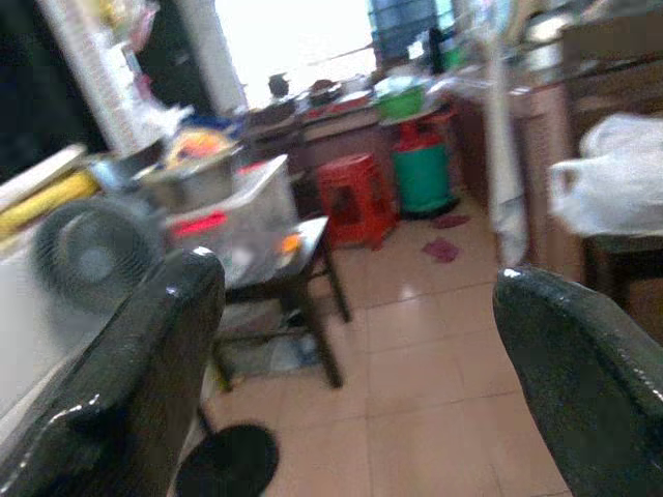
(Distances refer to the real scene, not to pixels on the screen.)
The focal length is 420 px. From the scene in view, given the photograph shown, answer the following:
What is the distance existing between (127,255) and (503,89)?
1.106 metres

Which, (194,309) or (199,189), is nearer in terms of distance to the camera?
(194,309)

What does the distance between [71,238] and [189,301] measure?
85.7cm

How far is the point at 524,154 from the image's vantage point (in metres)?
1.230

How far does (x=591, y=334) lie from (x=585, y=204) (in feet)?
2.990

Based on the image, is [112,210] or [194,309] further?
[112,210]

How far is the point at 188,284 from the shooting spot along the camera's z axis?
0.079 metres

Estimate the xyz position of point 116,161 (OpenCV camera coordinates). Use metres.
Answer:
(-0.572, -0.228, 1.074)

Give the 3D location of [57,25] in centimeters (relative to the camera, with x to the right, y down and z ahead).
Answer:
(-68.7, -54.8, 101.3)

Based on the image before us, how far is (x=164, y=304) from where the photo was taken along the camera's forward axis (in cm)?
7.1

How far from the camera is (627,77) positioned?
3.211 feet

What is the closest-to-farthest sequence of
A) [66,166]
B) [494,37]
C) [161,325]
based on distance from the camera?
[161,325]
[66,166]
[494,37]

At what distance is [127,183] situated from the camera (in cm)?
108.7

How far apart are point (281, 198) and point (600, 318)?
1.206 metres

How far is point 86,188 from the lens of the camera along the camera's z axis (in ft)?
3.246

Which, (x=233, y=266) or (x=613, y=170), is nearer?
(x=613, y=170)

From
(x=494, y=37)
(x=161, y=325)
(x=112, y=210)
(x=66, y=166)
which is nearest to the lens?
(x=161, y=325)

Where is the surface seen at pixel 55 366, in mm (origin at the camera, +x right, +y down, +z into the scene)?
(-571, 235, 838)

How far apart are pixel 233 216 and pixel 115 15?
68.6 centimetres

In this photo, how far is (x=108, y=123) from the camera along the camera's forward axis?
1122mm

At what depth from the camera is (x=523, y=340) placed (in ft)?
0.295

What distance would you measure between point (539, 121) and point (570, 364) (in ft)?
3.904

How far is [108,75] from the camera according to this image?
1.086 meters
